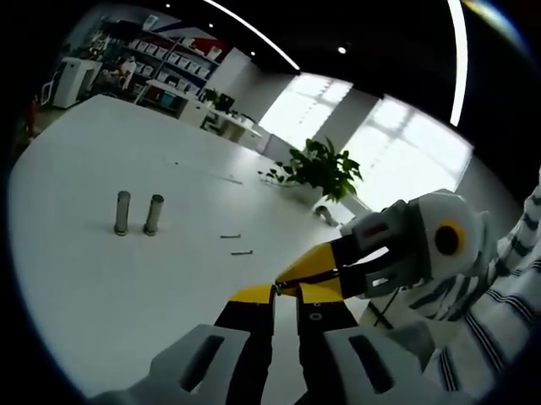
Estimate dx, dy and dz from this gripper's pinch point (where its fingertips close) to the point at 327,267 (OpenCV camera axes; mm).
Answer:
(29, -14, 8)

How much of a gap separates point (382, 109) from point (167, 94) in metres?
4.768

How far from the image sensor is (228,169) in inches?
26.10

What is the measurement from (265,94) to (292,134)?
190.2cm

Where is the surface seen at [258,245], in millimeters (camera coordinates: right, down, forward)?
(-55, 88, 387)

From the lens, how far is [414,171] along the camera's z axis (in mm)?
1948

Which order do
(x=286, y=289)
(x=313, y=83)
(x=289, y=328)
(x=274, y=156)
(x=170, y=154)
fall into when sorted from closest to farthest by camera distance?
(x=286, y=289) < (x=289, y=328) < (x=170, y=154) < (x=274, y=156) < (x=313, y=83)

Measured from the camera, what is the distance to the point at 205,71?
3.440 metres

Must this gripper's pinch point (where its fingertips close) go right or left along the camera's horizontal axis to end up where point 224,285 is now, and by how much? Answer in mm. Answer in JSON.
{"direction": "left", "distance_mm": 93}

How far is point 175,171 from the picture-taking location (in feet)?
1.323

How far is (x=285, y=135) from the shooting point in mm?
3550

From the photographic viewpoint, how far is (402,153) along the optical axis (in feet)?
6.795

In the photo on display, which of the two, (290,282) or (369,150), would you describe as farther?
(369,150)

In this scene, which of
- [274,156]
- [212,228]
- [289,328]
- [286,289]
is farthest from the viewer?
[274,156]

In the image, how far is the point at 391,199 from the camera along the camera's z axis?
2.130 m

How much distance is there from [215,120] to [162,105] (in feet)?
5.198

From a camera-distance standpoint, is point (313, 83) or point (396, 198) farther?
point (313, 83)

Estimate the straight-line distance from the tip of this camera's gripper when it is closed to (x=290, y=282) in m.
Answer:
0.009

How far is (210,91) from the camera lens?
250.6 cm

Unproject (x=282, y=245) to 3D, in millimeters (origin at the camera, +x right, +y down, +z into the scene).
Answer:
(-1, 101, 457)

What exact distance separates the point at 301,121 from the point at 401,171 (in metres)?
2.216

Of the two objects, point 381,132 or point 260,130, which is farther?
point 260,130

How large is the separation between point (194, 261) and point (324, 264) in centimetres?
21.1

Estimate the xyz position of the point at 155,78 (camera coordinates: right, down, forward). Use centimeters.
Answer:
(-322.5, -321.3, 273.3)

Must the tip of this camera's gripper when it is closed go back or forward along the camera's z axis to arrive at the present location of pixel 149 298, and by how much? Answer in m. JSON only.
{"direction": "forward", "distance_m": 0.031}

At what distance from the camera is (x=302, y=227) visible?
2.123 feet

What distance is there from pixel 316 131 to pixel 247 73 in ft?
11.454
